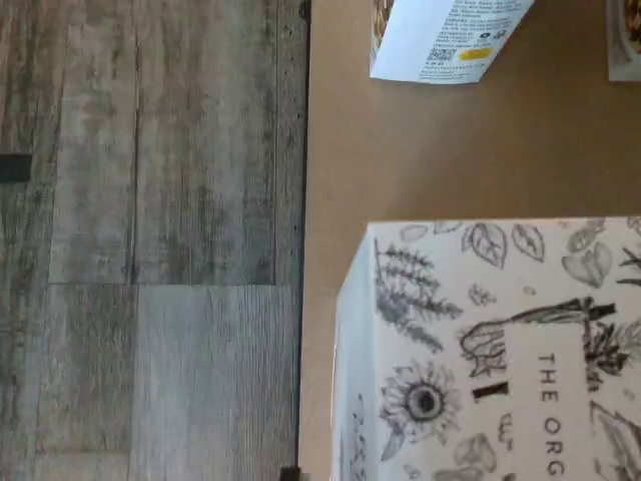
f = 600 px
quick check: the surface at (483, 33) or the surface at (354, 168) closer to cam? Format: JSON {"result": "surface at (483, 33)"}
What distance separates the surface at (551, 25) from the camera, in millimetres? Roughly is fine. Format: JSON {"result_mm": 325}
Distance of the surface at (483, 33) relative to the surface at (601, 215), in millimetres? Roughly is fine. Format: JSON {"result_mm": 115}
